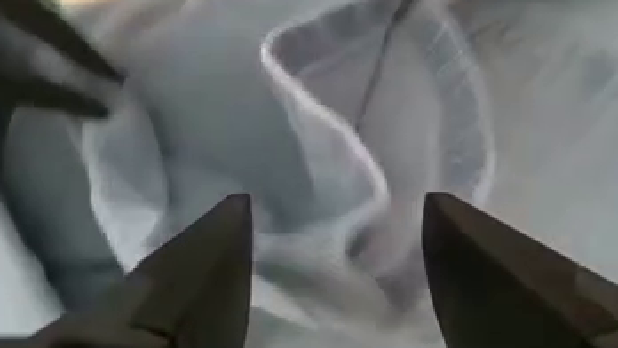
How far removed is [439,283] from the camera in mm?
101

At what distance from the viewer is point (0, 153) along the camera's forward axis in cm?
25.0

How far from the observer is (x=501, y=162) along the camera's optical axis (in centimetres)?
24.3

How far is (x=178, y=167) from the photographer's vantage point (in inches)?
9.63

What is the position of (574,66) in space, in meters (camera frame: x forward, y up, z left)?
(0.235, 0.044, -0.108)

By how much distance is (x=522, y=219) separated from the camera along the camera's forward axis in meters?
0.242

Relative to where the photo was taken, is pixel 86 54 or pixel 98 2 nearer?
pixel 86 54

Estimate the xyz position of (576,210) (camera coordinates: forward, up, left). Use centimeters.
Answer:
(23.8, -1.4, -10.8)

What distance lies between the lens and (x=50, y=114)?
24.5 centimetres

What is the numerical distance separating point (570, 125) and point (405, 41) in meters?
0.077

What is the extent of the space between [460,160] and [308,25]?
0.081 m

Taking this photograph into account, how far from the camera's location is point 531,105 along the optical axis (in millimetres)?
241

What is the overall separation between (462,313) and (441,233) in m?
0.014

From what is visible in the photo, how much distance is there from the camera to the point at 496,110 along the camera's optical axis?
0.794 ft

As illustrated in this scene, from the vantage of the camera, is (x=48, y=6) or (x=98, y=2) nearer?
(x=48, y=6)

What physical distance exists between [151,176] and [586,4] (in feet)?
0.616

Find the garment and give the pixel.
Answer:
[331, 190]
